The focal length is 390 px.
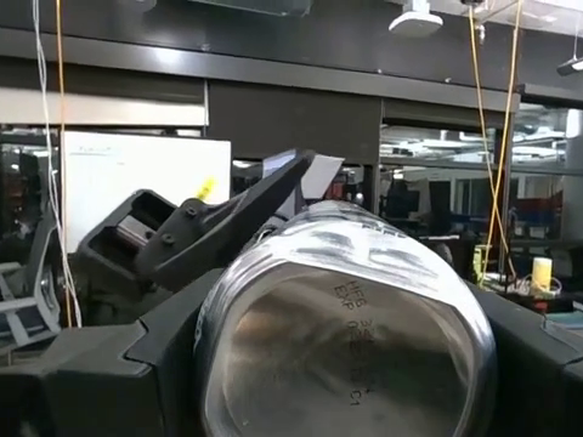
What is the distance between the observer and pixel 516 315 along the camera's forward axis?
0.083 m

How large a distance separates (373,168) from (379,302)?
361.0cm

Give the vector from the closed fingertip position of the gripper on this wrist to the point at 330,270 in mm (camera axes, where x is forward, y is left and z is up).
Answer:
(-25, 4, 7)

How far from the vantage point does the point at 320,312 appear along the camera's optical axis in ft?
0.293

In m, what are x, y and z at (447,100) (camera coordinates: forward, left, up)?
(3.697, -1.484, 1.125)

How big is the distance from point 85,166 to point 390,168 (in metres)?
2.542

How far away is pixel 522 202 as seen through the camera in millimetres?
4229

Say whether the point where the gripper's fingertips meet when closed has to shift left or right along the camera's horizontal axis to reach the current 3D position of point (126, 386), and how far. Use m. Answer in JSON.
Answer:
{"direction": "left", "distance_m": 0.041}

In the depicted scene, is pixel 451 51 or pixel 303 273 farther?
pixel 451 51

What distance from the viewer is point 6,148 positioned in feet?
9.401

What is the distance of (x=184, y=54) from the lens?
305.2cm

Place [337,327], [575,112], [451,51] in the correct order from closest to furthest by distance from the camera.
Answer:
[337,327] < [451,51] < [575,112]

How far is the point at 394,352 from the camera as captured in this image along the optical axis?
0.090 meters

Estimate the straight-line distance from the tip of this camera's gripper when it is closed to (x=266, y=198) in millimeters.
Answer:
73

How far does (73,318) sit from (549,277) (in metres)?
3.093

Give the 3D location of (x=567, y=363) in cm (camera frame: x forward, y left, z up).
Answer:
(6.8, -4.9, -2.6)

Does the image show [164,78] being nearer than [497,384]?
No

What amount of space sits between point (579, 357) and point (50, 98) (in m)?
3.441

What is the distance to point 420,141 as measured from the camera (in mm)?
3741

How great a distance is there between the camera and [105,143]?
9.326 ft

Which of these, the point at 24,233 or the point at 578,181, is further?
the point at 578,181

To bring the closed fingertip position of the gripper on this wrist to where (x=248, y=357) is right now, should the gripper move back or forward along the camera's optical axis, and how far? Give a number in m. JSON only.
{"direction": "back", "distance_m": 0.018}

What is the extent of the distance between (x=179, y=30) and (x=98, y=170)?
1233 mm

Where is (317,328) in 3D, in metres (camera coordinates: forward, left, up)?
(0.091, -0.006, -0.025)

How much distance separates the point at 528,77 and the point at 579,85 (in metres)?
0.677

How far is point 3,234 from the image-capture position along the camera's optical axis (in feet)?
9.485

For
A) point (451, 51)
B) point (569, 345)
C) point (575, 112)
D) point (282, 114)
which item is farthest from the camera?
point (575, 112)
